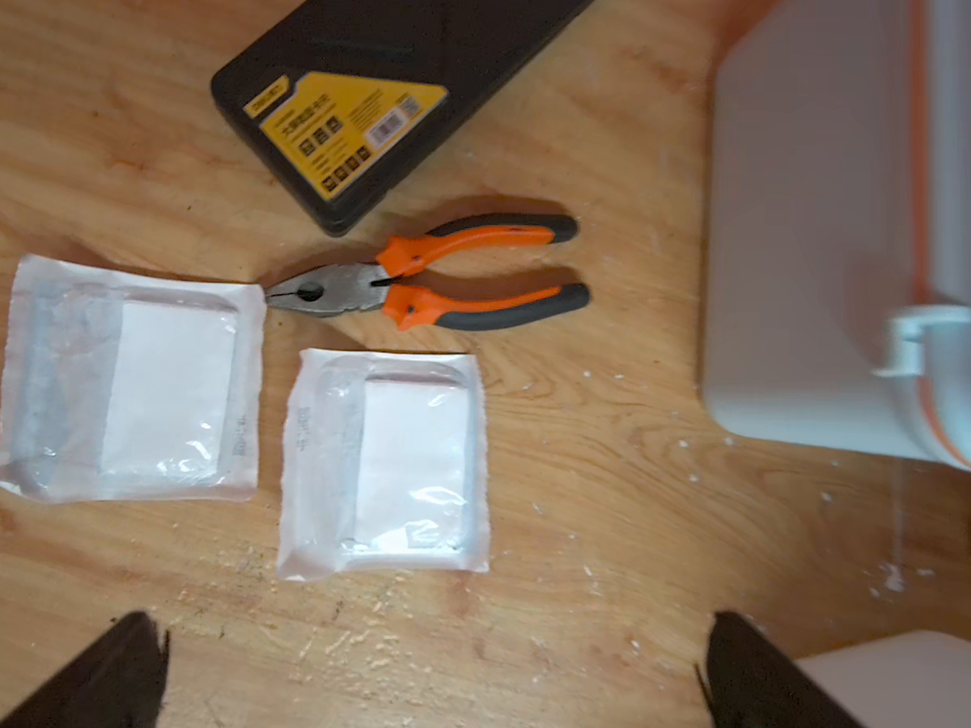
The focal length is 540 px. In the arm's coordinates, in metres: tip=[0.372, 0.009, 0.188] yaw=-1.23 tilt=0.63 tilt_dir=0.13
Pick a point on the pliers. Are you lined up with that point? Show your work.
Pliers: at (339, 289)
Spot straight below the gripper: (384, 496)
Error right in the image ≈ -0.022 m
Error up in the image ≈ 0.093 m
Image right, in the arm's axes = (cos(yaw), sin(yaw)) = (cos(-1.23), sin(-1.23)) = (0.334, -0.942)
Image up, in the arm's axes = (-sin(yaw), cos(yaw)) = (0.942, 0.334)
Move = error right × image right + error up × image up = -0.022 × (0.334, -0.942) + 0.093 × (0.942, 0.334) = (0.080, 0.052) m
Goal = tip + move = (0.372, 0.009) + (0.080, 0.052) = (0.452, 0.061) m
Distance to move = √(0.080² + 0.052²) = 0.095 m
Lined up (within 0.02 m)? 0.095 ≥ 0.02, so no
